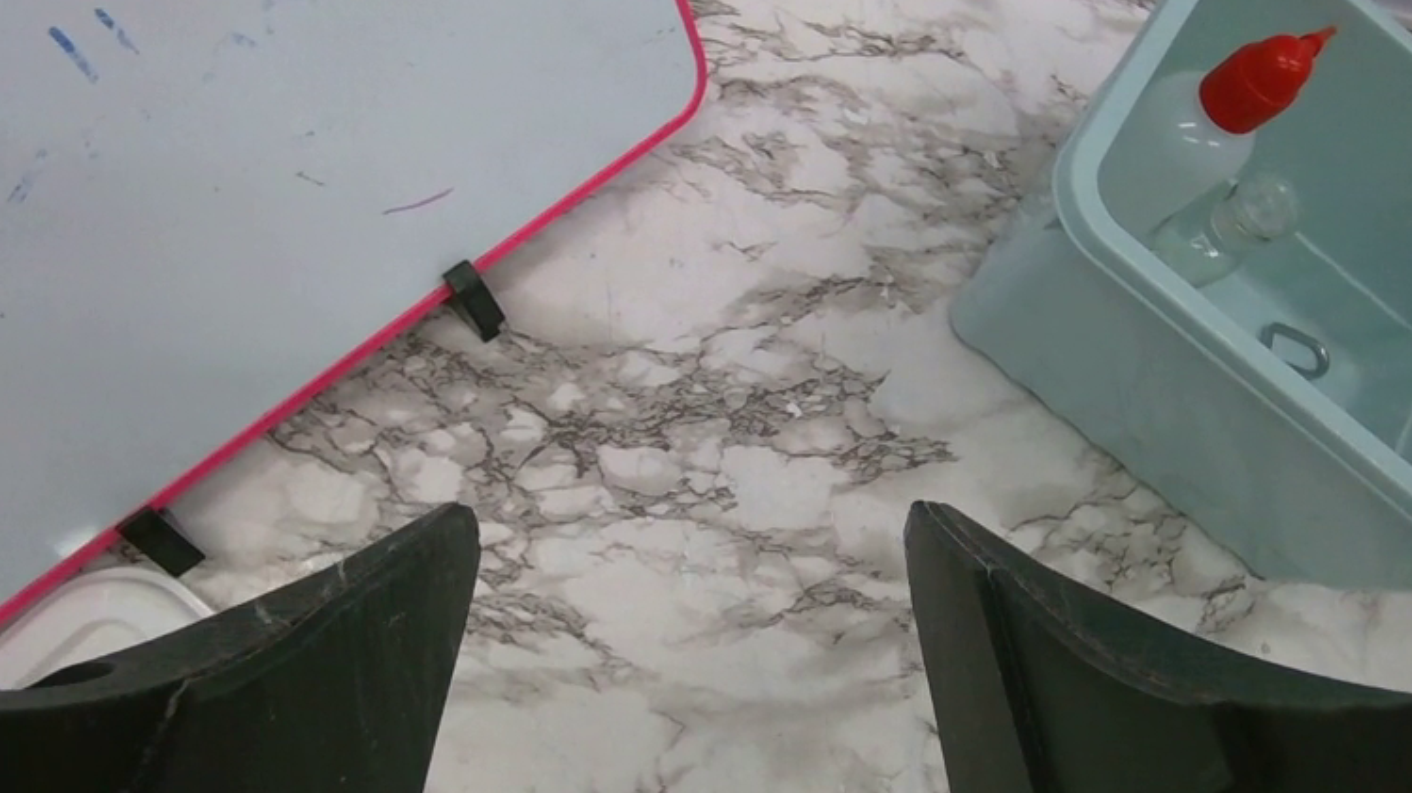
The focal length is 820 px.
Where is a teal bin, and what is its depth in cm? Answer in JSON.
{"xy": [1346, 473], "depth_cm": 32.7}
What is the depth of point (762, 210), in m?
0.435
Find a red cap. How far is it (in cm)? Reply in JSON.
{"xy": [1252, 87], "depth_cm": 35.3}
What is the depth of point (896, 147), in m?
0.467
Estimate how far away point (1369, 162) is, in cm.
42.0
